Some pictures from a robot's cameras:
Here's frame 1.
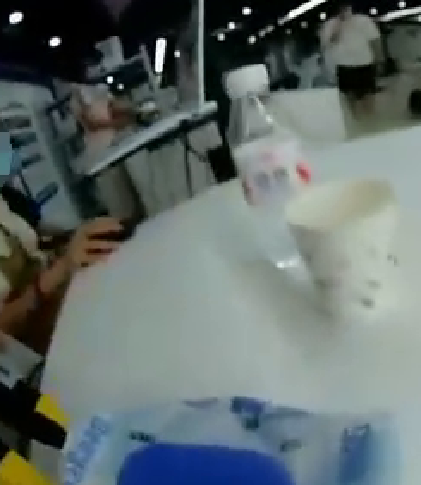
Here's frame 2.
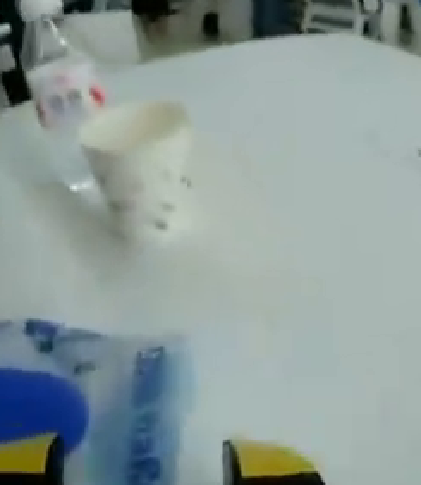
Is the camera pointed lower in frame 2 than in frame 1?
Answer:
Yes.
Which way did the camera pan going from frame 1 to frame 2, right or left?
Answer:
Right.
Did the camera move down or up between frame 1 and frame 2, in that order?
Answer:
Down.
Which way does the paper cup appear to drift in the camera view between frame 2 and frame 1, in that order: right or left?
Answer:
Right.
